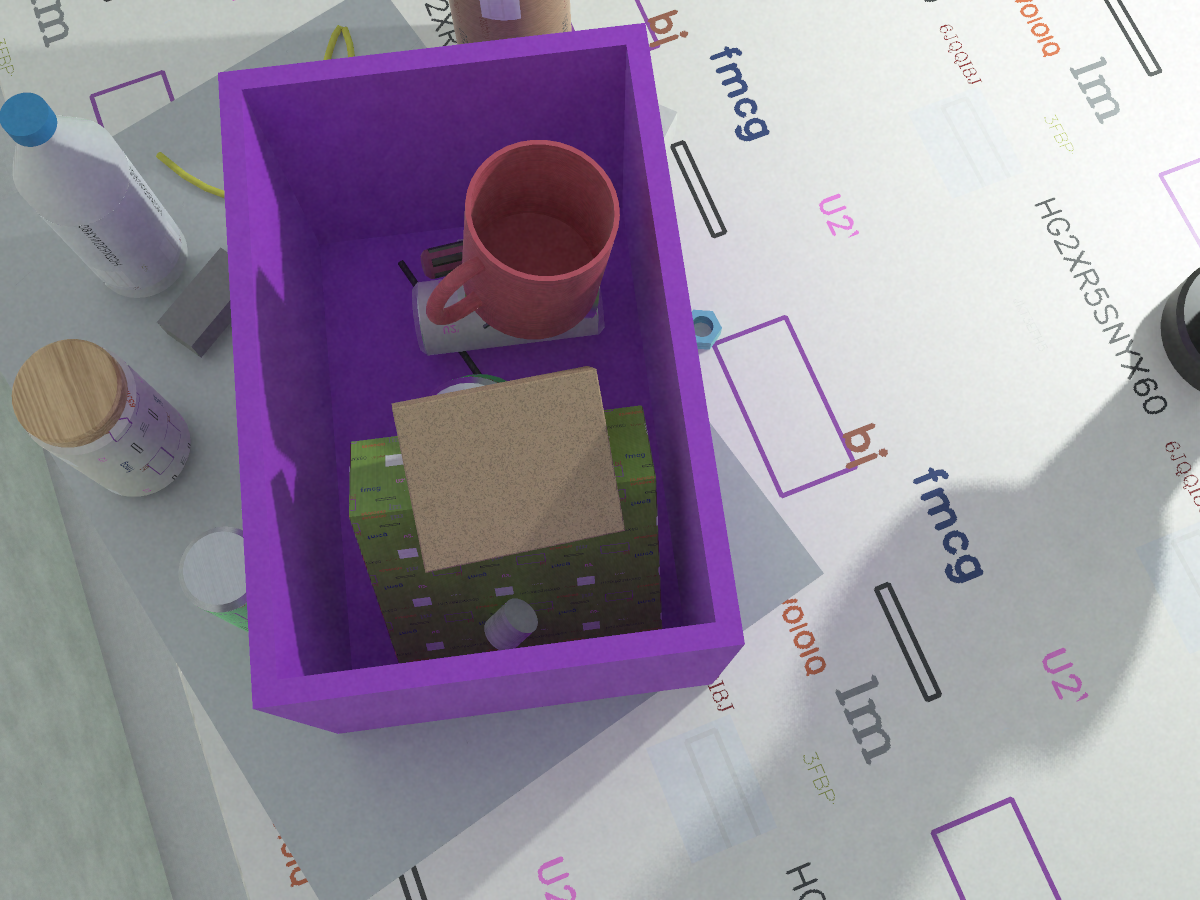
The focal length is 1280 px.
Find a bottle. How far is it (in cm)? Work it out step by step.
Position in the image: (93, 198)
Edge pixels: (52, 227), (126, 157)
Apparent span = sqrt((126 - 52)^2 + (227 - 157)^2) = 102 px
Actual span ≈ 6.8 cm
Distance = focal length * actual span / apparent span = 1280 * 6.8 / 102 = 85.3 cm
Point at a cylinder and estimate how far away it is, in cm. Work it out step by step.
Position in the image: (511, 624)
Edge pixels: (491, 643), (530, 606)
Apparent span = sqrt((530 - 491)^2 + (643 - 606)^2) = 54 px
Actual span ≈ 3.4 cm
Distance = focal length * actual span / apparent span = 1280 * 3.4 / 54 = 80.6 cm
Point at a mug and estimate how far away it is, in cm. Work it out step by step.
Position in the image: (532, 233)
Edge pixels: (500, 331), (567, 145)
Apparent span = sqrt((567 - 500)^2 + (331 - 145)^2) = 198 px
Actual span ≈ 12.0 cm
Distance = focal length * actual span / apparent span = 1280 * 12.0 / 198 = 77.6 cm
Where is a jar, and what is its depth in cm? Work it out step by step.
Position in the image: (100, 417)
Edge pixels: (70, 465), (133, 370)
Apparent span = sqrt((133 - 70)^2 + (465 - 370)^2) = 114 px
Actual span ≈ 7.3 cm
Distance = focal length * actual span / apparent span = 1280 * 7.3 / 114 = 82.0 cm
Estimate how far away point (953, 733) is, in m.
0.878
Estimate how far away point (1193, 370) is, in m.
0.926
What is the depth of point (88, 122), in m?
0.837
